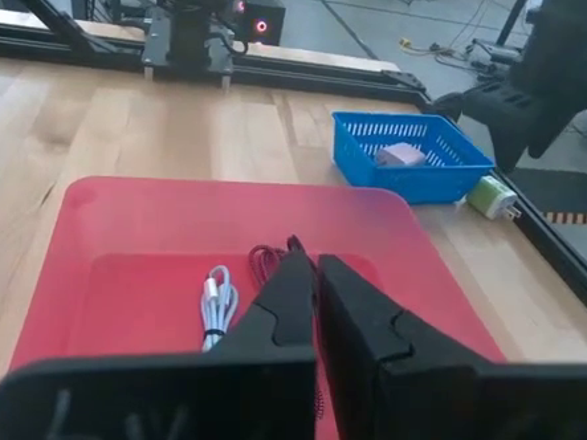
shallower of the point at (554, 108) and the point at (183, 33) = The point at (554, 108).
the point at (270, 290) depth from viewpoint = 8.3 cm.
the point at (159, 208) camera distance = 32.0 cm.
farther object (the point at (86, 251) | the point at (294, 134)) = The point at (294, 134).
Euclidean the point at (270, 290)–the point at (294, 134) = 47.8 cm.
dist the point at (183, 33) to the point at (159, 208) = 36.7 cm.
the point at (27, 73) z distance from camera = 53.0 cm.
